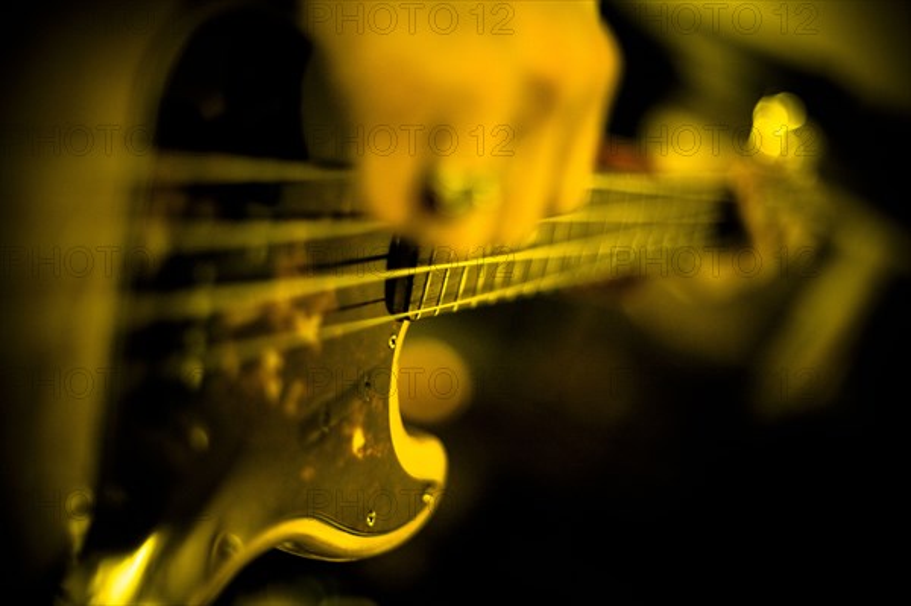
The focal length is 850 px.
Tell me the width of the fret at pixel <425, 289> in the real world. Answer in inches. 0.1 inches
